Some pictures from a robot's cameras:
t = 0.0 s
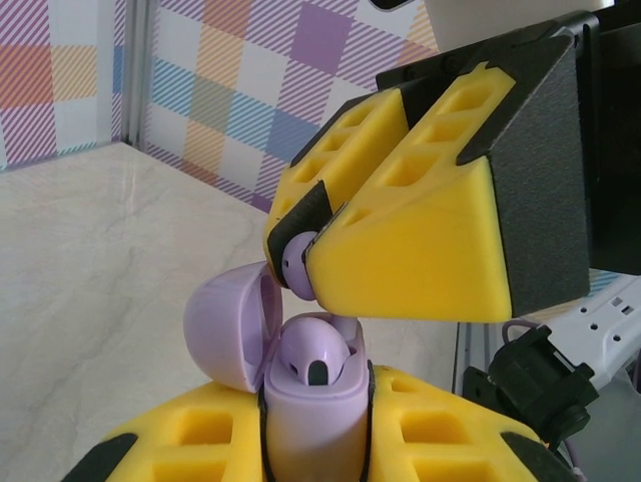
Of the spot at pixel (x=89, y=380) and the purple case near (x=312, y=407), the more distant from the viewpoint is the spot at pixel (x=89, y=380).
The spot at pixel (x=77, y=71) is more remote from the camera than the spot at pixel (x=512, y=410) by 27 cm.
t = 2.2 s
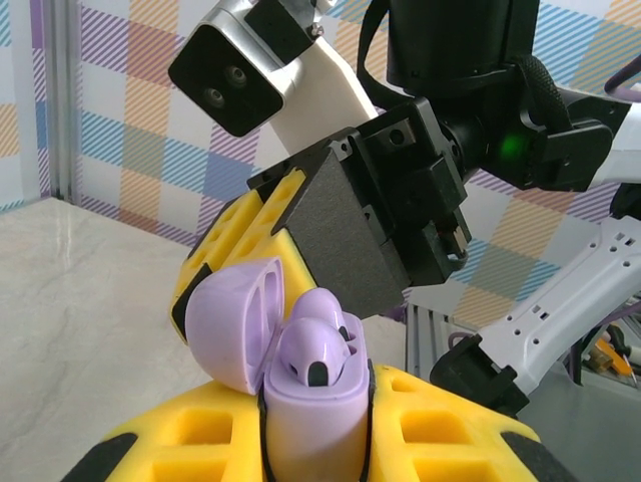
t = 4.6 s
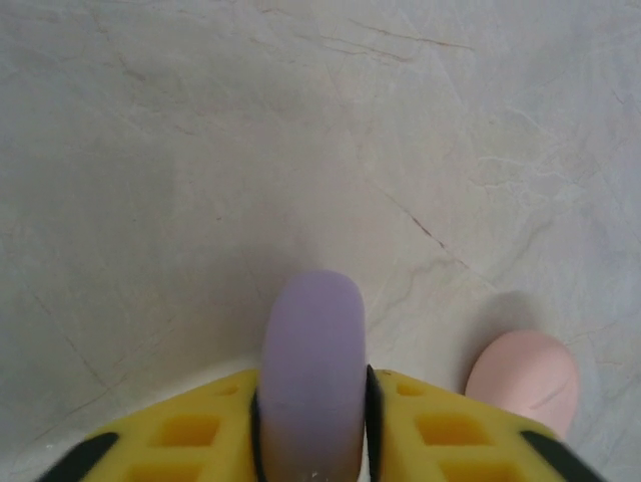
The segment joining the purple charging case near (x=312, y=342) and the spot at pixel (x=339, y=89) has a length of 7 cm.
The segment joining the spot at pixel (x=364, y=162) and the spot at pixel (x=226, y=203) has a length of 4 cm.
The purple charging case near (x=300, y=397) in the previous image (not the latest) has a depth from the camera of 7 cm.
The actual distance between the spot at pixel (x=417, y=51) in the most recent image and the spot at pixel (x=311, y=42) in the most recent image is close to 4 cm.
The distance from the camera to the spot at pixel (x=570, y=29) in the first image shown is 8 cm.
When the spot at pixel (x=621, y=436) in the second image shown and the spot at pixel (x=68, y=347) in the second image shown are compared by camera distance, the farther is the spot at pixel (x=621, y=436) in the second image shown.
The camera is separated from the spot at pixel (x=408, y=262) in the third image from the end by 8 cm.
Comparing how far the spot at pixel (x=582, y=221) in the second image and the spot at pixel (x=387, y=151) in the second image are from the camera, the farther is the spot at pixel (x=582, y=221) in the second image.
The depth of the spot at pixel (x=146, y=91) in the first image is 79 cm.
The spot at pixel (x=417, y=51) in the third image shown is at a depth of 12 cm.
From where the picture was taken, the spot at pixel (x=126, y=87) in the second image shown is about 71 cm away.
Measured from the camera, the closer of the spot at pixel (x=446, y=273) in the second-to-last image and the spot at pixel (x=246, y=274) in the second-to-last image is the spot at pixel (x=246, y=274) in the second-to-last image.
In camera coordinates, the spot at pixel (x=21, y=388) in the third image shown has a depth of 8 cm.
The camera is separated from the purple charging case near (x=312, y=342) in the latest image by 7 cm.
